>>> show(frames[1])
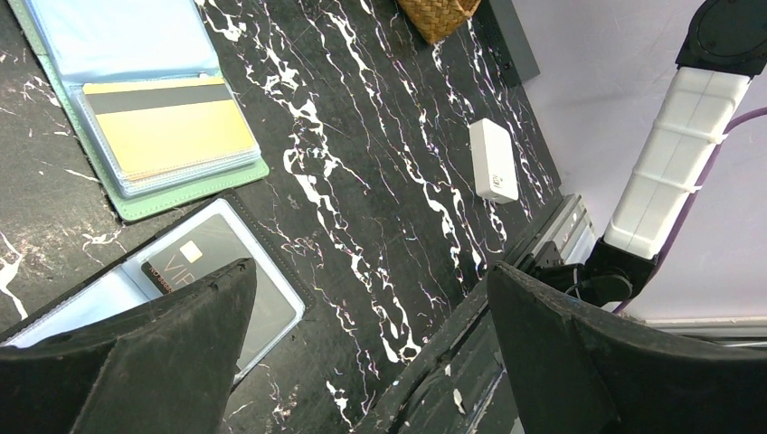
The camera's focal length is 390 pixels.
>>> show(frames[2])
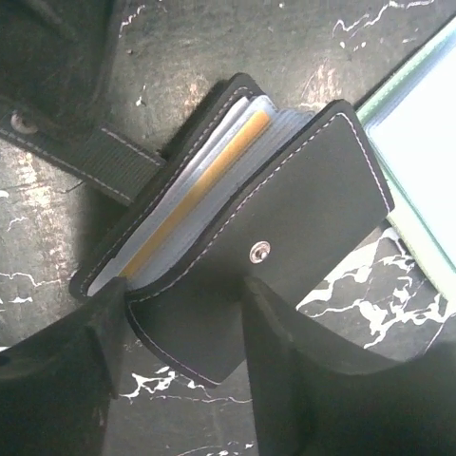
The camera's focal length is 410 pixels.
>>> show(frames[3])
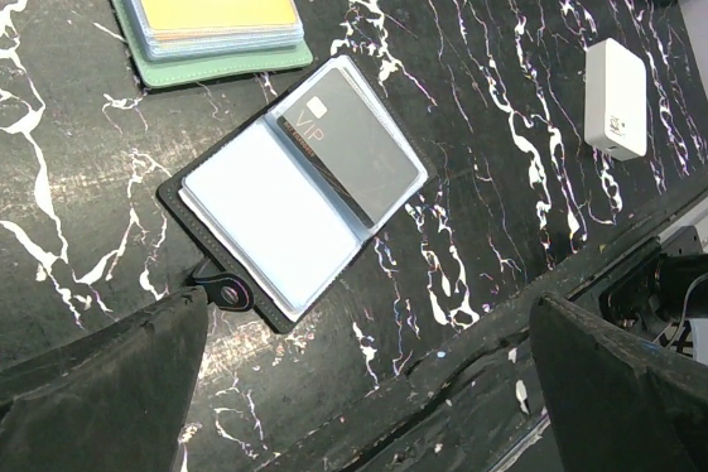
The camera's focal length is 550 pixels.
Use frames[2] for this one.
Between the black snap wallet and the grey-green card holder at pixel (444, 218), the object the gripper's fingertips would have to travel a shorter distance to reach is the black snap wallet.
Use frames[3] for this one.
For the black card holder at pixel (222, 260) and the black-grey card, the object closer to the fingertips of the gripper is the black card holder.
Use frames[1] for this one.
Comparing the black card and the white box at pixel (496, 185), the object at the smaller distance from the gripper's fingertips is the black card.
